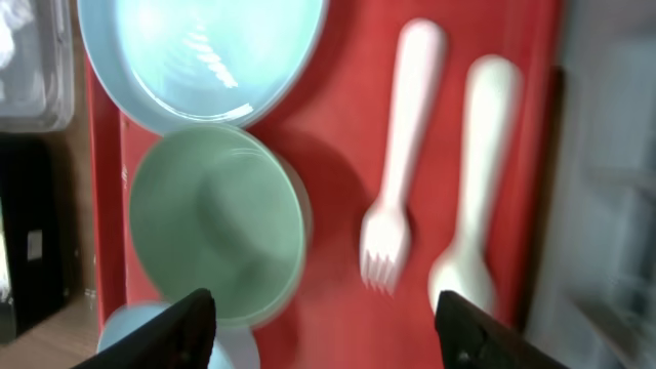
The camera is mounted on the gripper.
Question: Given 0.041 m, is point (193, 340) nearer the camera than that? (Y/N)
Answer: N

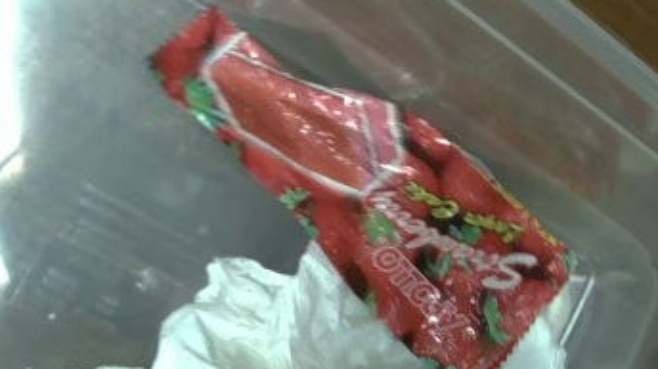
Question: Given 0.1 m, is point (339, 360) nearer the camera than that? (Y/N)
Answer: N

